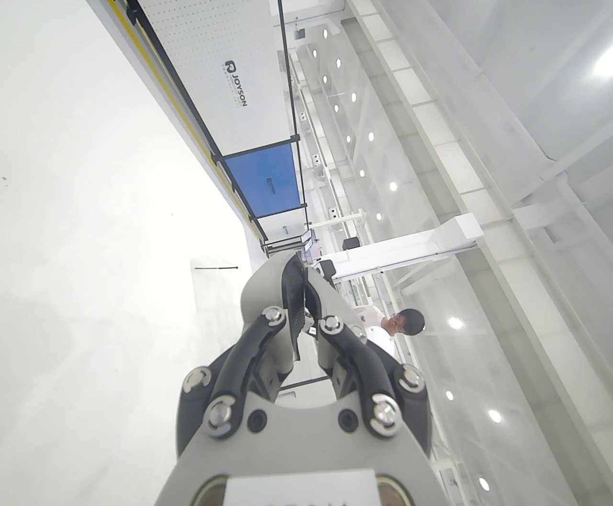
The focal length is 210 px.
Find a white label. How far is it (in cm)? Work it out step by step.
Position in the image: (337, 487)
Endpoints: (226, 487), (376, 487)
Span in pixels = 376 - 226 = 150 px
Actual span ≈ 3.3 cm
Distance from the camera = focal length · actual span / span in pixels = 210 · 3.3 / 150 = 4.6 cm
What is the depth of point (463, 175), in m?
3.40
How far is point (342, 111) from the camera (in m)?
5.27
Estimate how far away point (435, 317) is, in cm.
392.1
